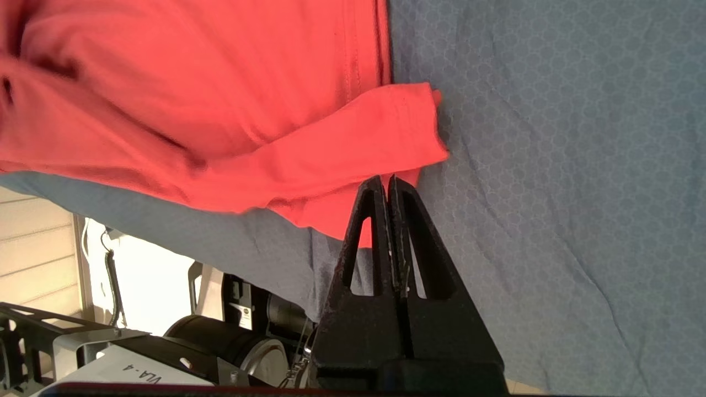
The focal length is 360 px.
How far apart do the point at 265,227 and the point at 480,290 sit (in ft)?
0.57

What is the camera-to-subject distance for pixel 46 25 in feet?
1.03

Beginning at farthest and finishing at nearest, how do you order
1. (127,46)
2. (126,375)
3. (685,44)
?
(126,375)
(127,46)
(685,44)

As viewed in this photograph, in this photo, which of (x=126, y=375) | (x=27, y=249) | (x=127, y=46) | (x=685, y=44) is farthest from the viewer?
(x=27, y=249)

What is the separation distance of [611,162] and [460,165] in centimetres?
7.9

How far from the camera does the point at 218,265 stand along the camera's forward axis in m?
0.36

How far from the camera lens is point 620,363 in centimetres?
21.6

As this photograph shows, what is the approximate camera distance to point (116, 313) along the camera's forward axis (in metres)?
1.35

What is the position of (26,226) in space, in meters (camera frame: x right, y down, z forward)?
(-1.071, 0.081, 1.167)

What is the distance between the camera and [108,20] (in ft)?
0.97

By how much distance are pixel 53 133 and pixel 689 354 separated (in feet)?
1.64

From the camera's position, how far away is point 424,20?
0.20m

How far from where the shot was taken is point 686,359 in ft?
0.66

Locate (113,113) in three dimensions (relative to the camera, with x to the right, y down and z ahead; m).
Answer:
(-0.202, -0.074, 0.300)

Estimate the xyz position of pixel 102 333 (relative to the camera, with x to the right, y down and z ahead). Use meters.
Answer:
(-0.369, 0.194, 0.523)

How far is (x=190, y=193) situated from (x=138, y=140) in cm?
6.2

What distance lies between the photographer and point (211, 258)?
0.36 meters

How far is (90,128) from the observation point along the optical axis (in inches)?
11.92

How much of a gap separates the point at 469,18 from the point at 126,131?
0.891ft

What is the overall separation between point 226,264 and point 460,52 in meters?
0.28

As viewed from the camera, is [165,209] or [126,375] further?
[126,375]

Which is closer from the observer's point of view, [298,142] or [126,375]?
[298,142]

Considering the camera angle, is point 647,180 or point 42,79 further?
point 42,79
